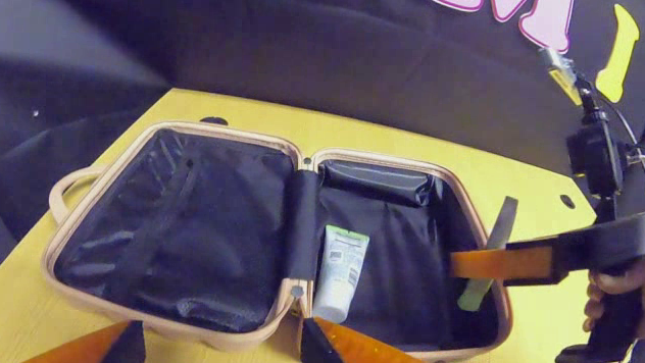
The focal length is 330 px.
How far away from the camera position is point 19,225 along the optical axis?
0.461m

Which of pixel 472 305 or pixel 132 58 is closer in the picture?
pixel 472 305

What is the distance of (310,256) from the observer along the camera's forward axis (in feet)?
0.999

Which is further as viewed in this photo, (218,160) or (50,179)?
(50,179)

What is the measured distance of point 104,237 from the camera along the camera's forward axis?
0.275 m

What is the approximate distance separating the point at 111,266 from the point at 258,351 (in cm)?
16.9

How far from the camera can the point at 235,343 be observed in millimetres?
225

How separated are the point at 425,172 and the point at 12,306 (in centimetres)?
57.2

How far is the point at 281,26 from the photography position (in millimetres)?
490

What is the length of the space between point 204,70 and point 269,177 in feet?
1.143

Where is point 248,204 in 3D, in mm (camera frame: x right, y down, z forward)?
(-85, 30, 369)

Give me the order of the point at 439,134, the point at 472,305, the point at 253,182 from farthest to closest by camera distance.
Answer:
the point at 439,134
the point at 253,182
the point at 472,305

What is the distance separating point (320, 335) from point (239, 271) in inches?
6.99

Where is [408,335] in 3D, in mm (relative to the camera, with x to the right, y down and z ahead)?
(103, 180, 305)

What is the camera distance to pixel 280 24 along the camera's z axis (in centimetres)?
48.9

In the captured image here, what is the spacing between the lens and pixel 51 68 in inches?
16.81

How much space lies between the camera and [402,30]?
49.8cm

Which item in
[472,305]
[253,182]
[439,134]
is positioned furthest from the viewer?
[439,134]

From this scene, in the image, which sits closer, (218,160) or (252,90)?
(218,160)

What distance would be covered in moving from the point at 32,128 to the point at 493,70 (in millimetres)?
936

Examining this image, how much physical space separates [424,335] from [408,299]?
55 millimetres

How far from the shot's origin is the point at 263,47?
534 millimetres

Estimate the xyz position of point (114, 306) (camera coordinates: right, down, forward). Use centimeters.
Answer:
(-16.5, 12.3, 21.3)
